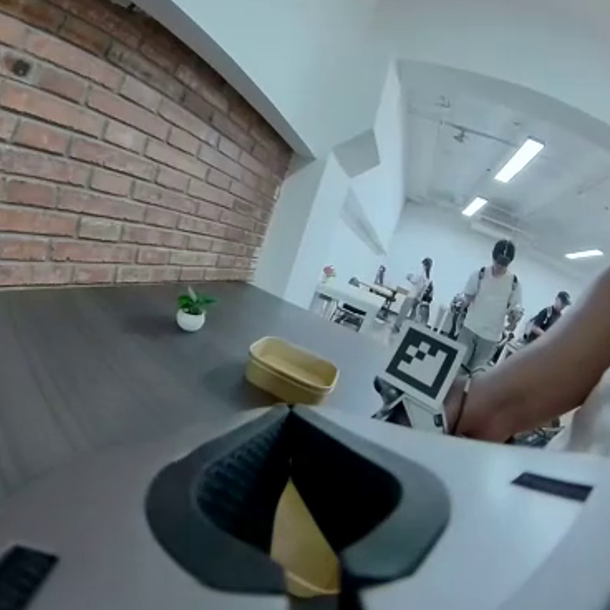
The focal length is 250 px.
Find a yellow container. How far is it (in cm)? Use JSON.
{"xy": [274, 375], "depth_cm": 41.1}
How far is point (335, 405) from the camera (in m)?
0.442
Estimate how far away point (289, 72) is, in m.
0.703
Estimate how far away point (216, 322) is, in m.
0.640
